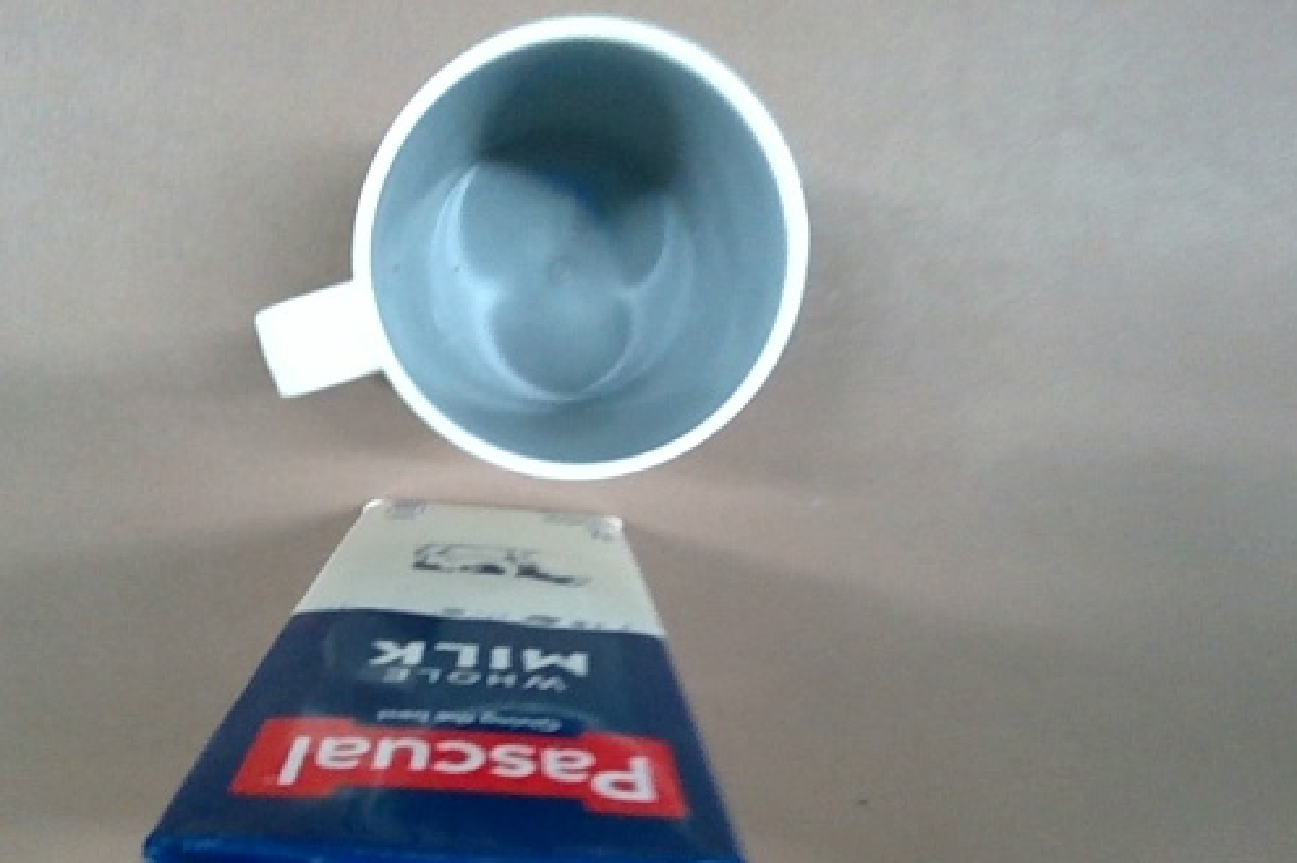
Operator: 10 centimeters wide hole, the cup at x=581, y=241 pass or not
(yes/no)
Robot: Yes.
